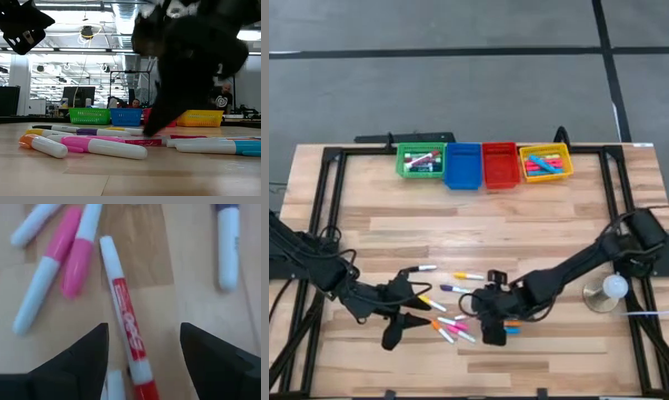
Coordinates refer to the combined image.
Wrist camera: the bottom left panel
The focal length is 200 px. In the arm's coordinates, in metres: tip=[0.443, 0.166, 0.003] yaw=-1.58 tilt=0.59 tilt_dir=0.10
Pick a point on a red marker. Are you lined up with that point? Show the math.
Red marker: at (129, 331)
Where the gripper would land: (144, 330)
Offset right in the picture ≈ -0.009 m
Offset up in the picture ≈ -0.001 m
Picture right, in the arm's axes = (cos(yaw), sin(yaw)) = (cos(-1.58), sin(-1.58)) = (-0.009, -1.000)
Picture up, in the arm's axes = (-sin(yaw), cos(yaw)) = (1.000, -0.009)
Move = offset right · picture right + offset up · picture up = -0.009 · (-0.009, -1.000) + (-0.001) · (1.000, -0.009) = (-0.001, 0.009) m
Goal = tip + move = (0.443, 0.166) + (-0.001, 0.009) = (0.442, 0.175) m
Distance to move = √((-0.001)² + 0.009²) = 0.009 m
Lined up (within 0.02 m)? 0.009 < 0.02, so yes
